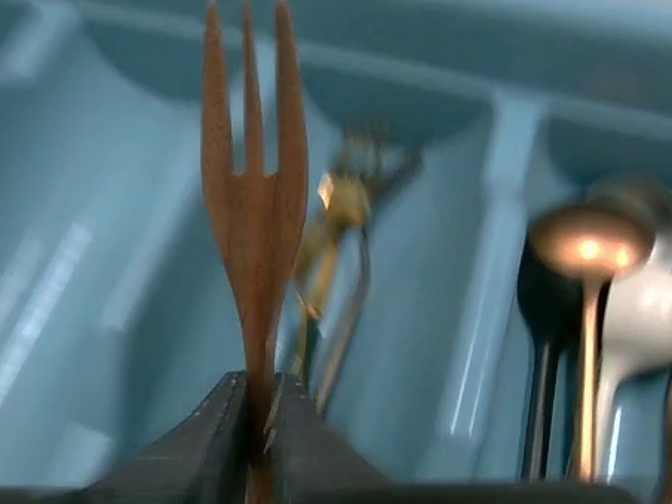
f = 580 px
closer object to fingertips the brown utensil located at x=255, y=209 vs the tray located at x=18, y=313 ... the brown utensil
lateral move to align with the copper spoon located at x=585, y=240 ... right: 133 mm
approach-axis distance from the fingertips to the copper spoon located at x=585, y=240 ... 96 mm
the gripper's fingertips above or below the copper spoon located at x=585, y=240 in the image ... below
